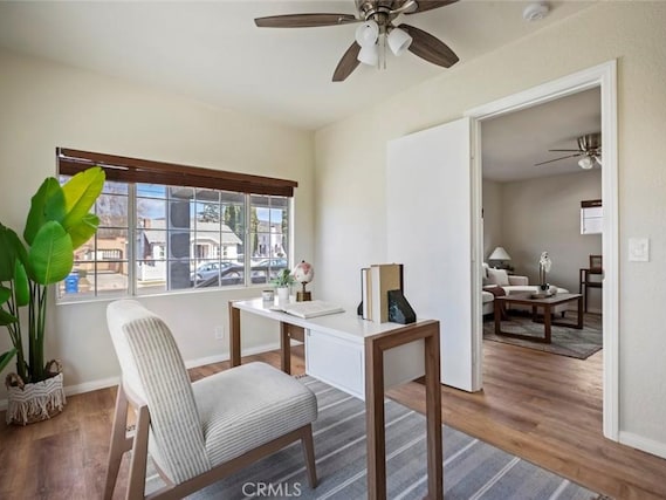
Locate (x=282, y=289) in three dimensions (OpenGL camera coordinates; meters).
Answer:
(-0.33, -0.26, -2.27)

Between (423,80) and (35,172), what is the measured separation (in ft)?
10.0

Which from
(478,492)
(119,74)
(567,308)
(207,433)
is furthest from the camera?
(567,308)

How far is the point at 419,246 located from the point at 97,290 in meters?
2.68

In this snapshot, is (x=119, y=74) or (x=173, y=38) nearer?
(x=173, y=38)

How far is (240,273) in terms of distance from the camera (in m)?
3.66

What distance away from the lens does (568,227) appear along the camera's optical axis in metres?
6.21

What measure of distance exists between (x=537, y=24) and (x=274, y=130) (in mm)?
2538

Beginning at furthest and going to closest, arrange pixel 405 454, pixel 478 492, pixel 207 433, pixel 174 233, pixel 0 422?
1. pixel 174 233
2. pixel 0 422
3. pixel 405 454
4. pixel 478 492
5. pixel 207 433

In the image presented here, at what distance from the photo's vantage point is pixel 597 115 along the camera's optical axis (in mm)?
3460

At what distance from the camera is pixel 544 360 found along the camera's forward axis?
332 centimetres

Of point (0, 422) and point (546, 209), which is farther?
point (546, 209)

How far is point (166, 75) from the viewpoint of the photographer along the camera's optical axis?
9.01ft

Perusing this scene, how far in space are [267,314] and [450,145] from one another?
188 cm

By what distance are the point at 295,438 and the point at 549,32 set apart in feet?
9.10

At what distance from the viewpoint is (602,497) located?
151 centimetres

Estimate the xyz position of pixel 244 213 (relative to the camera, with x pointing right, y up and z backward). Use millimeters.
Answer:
(-953, 388, -3688)

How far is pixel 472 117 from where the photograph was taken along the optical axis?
2602mm

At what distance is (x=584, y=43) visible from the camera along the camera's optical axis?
203 centimetres

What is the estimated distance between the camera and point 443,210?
2.71 metres

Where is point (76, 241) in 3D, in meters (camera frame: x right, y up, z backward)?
(-1.70, 0.05, -2.29)

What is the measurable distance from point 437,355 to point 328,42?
2.07m

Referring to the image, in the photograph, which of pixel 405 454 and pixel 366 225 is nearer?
pixel 405 454
